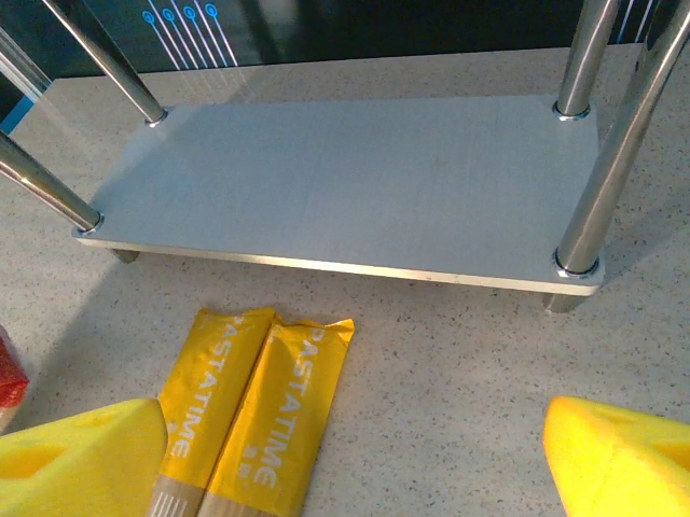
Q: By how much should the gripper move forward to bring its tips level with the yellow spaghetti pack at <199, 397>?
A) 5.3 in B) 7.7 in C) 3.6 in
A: B
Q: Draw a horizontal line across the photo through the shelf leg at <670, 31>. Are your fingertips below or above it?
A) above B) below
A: B
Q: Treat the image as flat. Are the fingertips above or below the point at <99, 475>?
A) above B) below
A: A
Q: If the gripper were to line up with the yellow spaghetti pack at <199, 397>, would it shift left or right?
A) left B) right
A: A
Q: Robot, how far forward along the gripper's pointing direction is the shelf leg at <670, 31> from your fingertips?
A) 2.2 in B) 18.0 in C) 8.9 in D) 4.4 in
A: D
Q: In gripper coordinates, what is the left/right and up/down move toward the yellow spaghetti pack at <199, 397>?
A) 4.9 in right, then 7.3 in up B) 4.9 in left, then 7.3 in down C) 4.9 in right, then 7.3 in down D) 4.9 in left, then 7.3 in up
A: B
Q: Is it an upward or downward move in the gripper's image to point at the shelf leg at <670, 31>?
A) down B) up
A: B
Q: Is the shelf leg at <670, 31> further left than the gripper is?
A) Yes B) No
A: B
